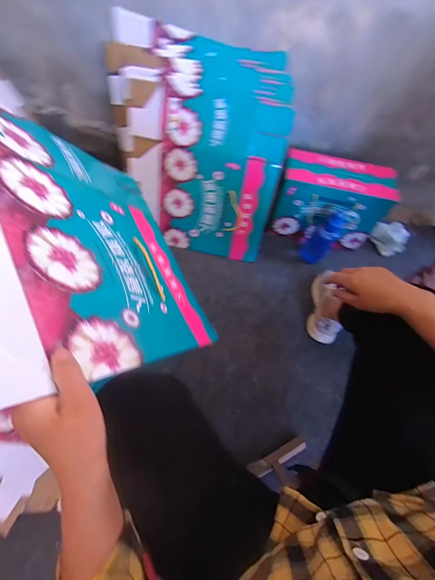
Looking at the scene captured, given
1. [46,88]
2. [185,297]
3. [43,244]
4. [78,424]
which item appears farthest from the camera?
[46,88]

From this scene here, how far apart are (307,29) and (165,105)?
399 mm

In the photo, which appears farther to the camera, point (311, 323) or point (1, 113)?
point (311, 323)

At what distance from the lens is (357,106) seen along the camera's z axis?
2.723 feet

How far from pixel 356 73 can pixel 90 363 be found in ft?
3.181

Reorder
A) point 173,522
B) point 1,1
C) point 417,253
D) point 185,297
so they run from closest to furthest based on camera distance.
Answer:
1. point 173,522
2. point 185,297
3. point 1,1
4. point 417,253

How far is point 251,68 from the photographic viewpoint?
715 mm

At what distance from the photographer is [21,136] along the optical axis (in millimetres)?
399

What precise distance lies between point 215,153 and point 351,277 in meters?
0.565

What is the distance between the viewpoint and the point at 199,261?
942 millimetres

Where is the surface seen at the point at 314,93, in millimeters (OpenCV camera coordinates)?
(294, -598, 808)

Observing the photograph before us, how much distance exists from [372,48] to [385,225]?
559mm

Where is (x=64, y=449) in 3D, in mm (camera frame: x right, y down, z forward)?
(-122, 128, 212)

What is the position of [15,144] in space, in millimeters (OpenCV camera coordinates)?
(-281, -202, 370)

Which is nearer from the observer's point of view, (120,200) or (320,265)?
(120,200)

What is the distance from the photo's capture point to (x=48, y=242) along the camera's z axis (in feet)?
1.056

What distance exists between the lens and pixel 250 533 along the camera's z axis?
1.318 ft

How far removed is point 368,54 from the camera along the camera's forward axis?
69.0cm

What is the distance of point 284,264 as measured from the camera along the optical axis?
37.98 inches

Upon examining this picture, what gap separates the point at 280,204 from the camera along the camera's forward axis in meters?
0.877

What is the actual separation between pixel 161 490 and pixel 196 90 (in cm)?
90.1

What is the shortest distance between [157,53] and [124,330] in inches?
30.70

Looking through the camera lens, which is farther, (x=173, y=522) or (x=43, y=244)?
(x=173, y=522)
